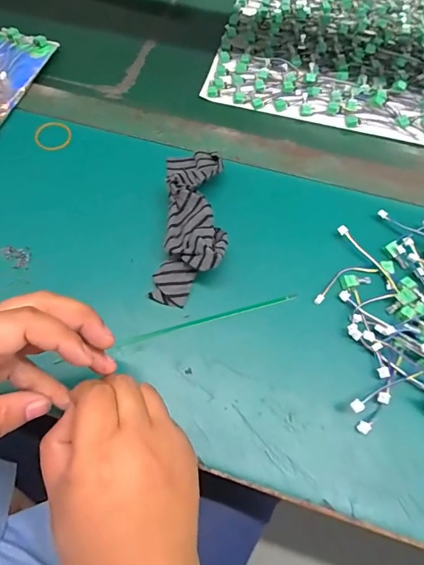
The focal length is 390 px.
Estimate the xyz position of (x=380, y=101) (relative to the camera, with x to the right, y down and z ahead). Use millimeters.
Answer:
(214, -236, 488)

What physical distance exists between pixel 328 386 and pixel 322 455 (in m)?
0.053

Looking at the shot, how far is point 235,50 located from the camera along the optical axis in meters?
0.529

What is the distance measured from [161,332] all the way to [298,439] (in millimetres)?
141

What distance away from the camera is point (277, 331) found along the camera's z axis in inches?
14.74

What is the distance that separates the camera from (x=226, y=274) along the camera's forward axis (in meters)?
0.389

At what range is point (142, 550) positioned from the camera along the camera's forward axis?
8.63 inches

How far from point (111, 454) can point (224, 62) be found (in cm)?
50.8

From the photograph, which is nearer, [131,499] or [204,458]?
[131,499]

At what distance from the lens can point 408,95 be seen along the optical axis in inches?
19.82

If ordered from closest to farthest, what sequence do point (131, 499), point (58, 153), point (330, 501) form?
point (131, 499) → point (330, 501) → point (58, 153)

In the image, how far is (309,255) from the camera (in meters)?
0.404

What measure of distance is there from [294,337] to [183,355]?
102mm

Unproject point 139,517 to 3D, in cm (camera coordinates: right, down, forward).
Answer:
(-3.8, 11.5, 21.7)

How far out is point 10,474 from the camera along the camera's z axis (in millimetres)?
417

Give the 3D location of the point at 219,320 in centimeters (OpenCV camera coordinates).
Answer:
(0.5, 2.9, 37.1)

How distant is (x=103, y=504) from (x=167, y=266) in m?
0.208

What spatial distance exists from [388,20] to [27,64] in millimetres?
535

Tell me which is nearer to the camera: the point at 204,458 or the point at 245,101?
the point at 204,458

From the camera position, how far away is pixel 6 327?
0.681ft

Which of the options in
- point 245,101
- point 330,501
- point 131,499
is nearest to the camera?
point 131,499

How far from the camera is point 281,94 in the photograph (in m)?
0.497

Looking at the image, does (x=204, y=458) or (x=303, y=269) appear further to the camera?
(x=303, y=269)
